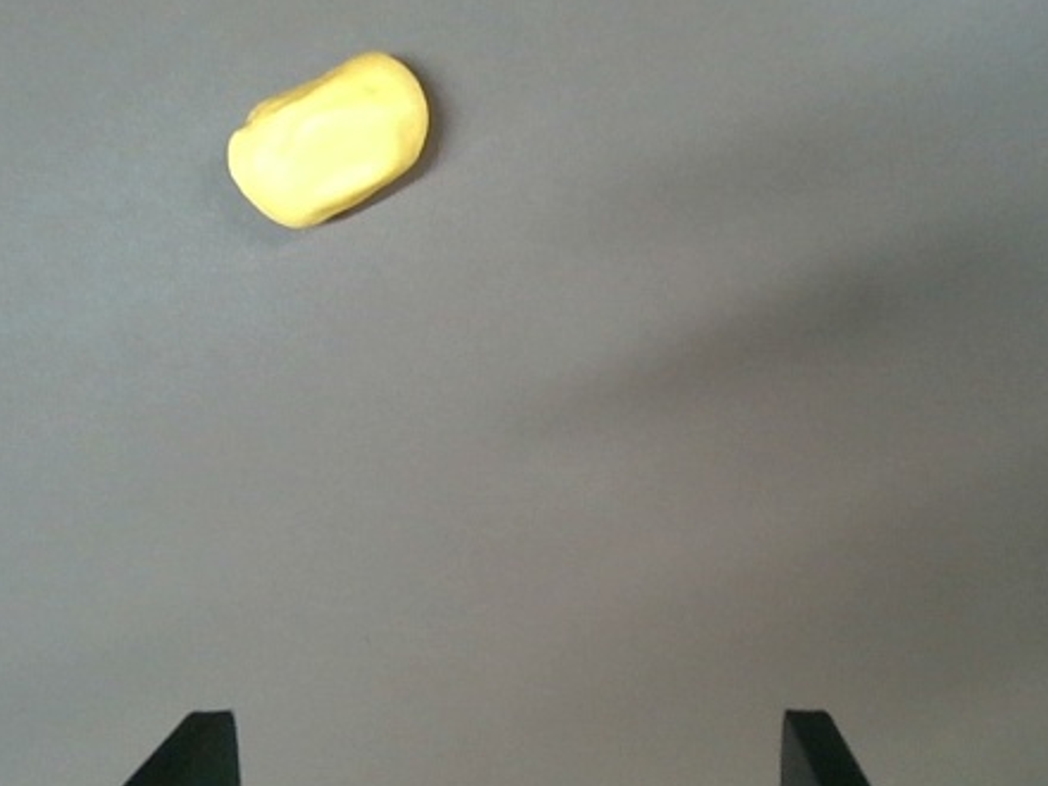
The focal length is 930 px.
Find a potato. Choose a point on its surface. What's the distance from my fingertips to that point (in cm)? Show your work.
Where the fingertips would meet: at (511, 773), depth ≈ 16.4 cm
Potato: at (329, 134), depth ≈ 40.7 cm
Forward = object depth − fingertip depth = 40.7 − 16.4 = 24.3 cm
Right of the fingertips ≈ -9.5 cm
Down from the fingertips ≈ -19.0 cm
Distance = √(forward² + right² + down²) = √(24.3² + (-9.5)² + (-19.0)²) = 32.3 cm
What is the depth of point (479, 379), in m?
0.472
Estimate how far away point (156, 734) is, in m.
0.518
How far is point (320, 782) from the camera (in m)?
0.525
